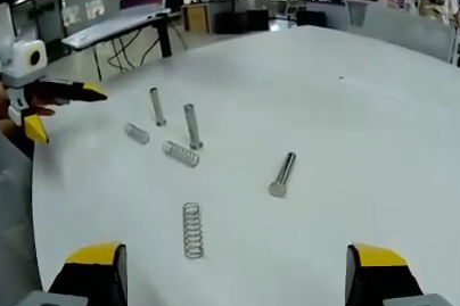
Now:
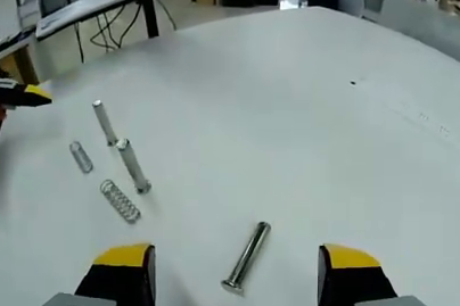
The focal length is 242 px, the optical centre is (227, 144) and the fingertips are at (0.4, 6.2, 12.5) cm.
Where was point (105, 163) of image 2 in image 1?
[160, 135]
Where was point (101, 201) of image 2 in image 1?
[163, 159]
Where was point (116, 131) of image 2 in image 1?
[164, 114]
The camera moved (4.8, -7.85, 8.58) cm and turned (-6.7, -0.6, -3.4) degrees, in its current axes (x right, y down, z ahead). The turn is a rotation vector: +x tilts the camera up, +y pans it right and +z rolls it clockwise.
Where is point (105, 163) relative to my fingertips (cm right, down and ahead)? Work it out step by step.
Same point in image 1: (160, 135)
Lens distortion: large, but it mostly cancels out here
Corrected for the turn = (160, 135) rotated by (6.7, 0.6, 3.4) degrees = (163, 103)
Parallax in y = 103 - 163 = -60 px
Pixels from centre = 103 - 144 = -41 px
Depth = (focal length × move down - pixels from centre × move ahead) / parallax = (242 × (-7.85) - (-41) × 8.58) / (-60) = (-1899.7 - (-351.78)) / (-60) = -1547.92 / (-60) = 25.8 cm
Right of the camera ≈ -14.4 cm
Down from the camera ≈ 2.3 cm
Offset = (right, down, depth) - fingertips = (-14.4, 2.3, 25.8) - (0.4, 6.2, 12.5) = (-14.8, -3.9, 13.3) cm
Is that point where the fingertips would close? no
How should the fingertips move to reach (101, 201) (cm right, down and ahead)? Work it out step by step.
Same point in image 1: (163, 159)
Lens distortion: too large to triangulate
Estimated depth ≈ 20.9 cm
Right of the camera ≈ -12.3 cm
Down from the camera ≈ 5.7 cm
Offset = (right, down, depth) - fingertips = (-12.3, 5.7, 20.9) - (0.4, 6.2, 12.5) = (-12.7, -0.5, 8.4) cm
Is that point where the fingertips would close? no
